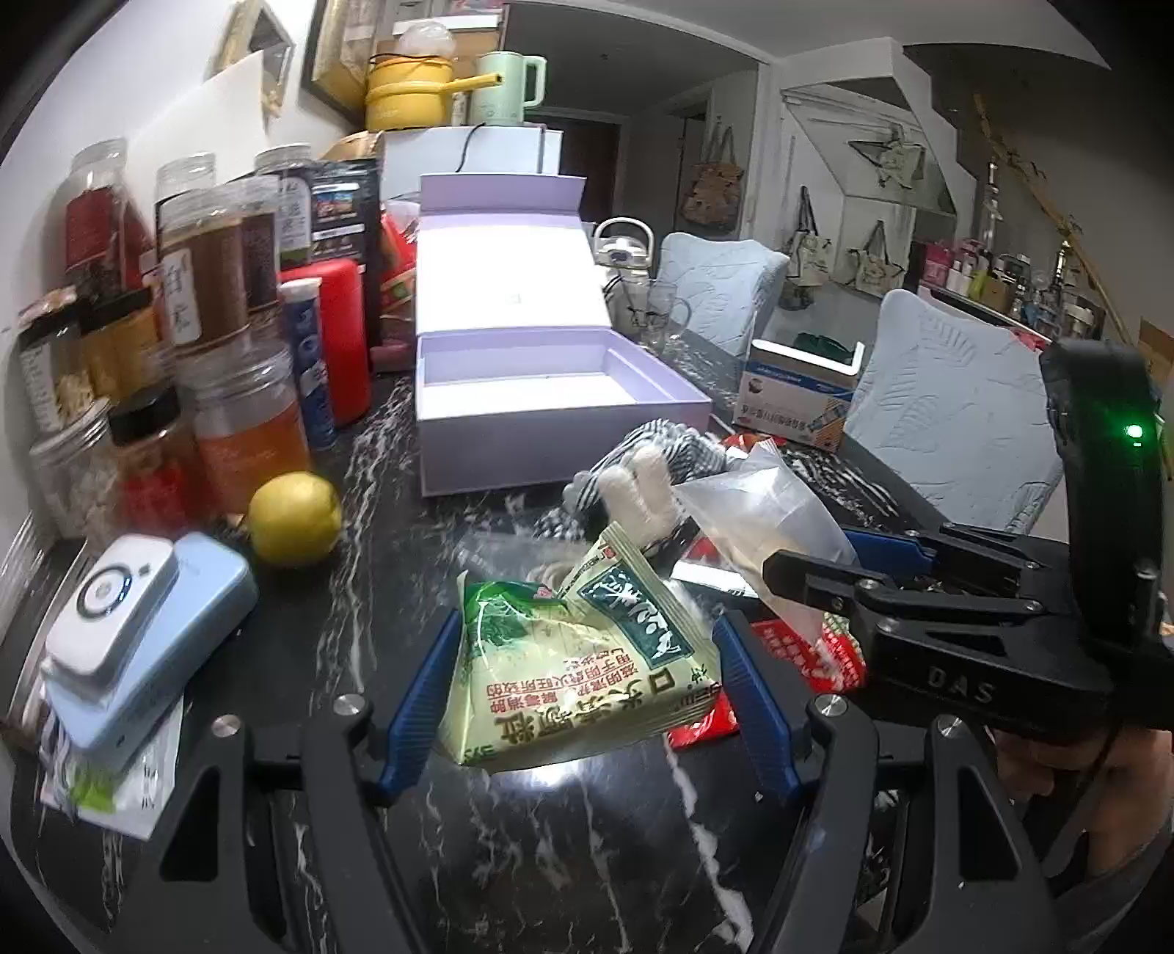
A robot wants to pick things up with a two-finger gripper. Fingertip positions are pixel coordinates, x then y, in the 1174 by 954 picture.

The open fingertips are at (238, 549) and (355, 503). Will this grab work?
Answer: Yes

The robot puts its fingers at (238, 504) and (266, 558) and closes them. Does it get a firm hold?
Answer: No

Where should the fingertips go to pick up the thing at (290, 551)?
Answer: [[247, 564], [353, 506]]

